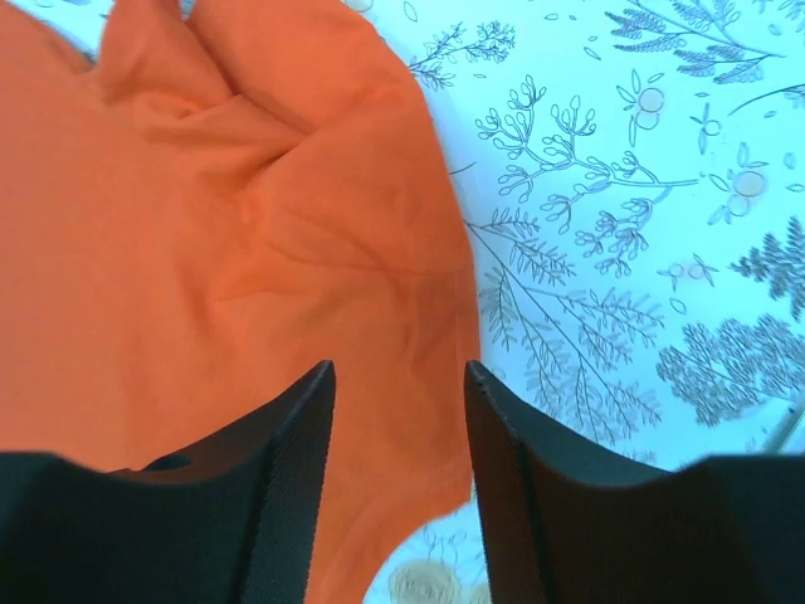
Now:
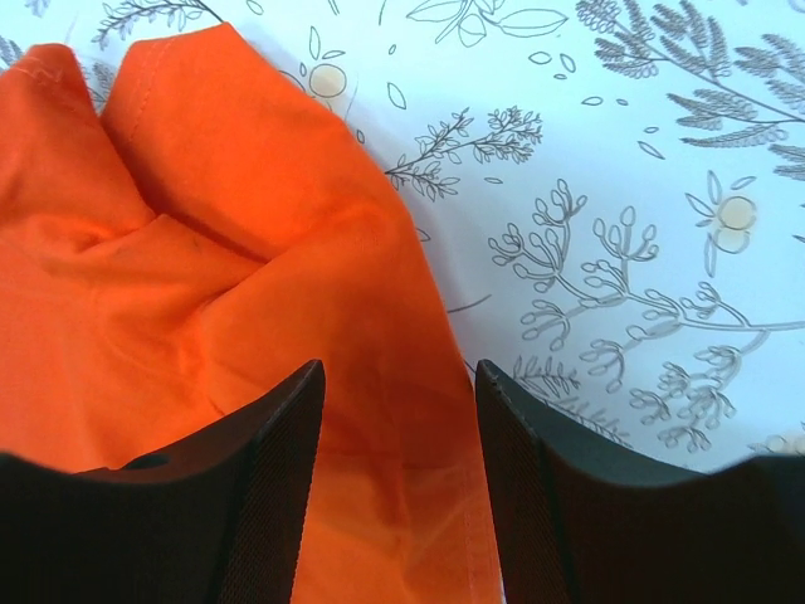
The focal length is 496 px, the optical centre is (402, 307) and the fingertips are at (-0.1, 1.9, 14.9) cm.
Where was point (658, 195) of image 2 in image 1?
[596, 87]
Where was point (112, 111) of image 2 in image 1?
[196, 19]
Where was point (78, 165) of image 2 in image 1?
[181, 53]
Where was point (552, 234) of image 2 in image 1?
[521, 116]
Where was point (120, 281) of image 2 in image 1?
[206, 144]
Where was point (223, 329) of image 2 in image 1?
[282, 181]
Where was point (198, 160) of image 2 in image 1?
[263, 55]
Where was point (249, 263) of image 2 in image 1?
[300, 133]
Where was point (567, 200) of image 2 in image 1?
[532, 91]
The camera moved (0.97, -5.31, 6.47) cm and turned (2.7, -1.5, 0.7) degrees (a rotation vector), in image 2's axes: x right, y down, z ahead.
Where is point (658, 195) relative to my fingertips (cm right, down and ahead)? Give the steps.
In image 1: (596, 87)
Lens distortion: small
Without the rotation = (596, 87) rotated by (-2.7, 1.5, -0.7) degrees = (605, 110)
Shift in y = 110 - 195 = -85 px
Pixels from centre = 110 - 307 = -197 px
Depth = (focal length * move down - pixels from centre * move ahead) / shift = (496 * (-5.31) - (-197) * 6.47) / (-85) = (-2633.76 - (-1274.59)) / (-85) = -1359.17 / (-85) = 16.0 cm
Right of the camera = (x - centre x) * depth / focal length = (658 - 402) * 16.0 / 496 = 8.3 cm
Down from the camera = (y - centre y) * depth / focal length = (195 - 307) * 16.0 / 496 = -3.6 cm
From the fingertips = (right, down, depth) - fingertips = (8.3, -3.6, 16.0) - (-0.1, 1.9, 14.9) = (8.4, -5.5, 1.1) cm
Between the fingers? no
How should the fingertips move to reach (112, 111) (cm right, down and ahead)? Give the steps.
In image 1: (196, 19)
Lens distortion: small
Without the rotation = (196, 19) rotated by (-2.7, 1.5, -0.7) degrees = (213, 55)
Shift in x = 213 - 112 = 101 px
Pixels from centre = 213 - 402 = -189 px
Depth = (focal length * move right - pixels from centre * move ahead) / shift = (496 * 0.97 - (-189) * 6.47) / 101 = (481.12 - (-1222.83)) / 101 = 1703.95 / 101 = 16.9 cm
Right of the camera: about -10.1 cm
Down from the camera: about -6.7 cm
From the fingertips = (right, down, depth) - fingertips = (-10.1, -6.7, 16.9) - (-0.1, 1.9, 14.9) = (-10.0, -8.6, 2.0) cm
Between the fingers? no
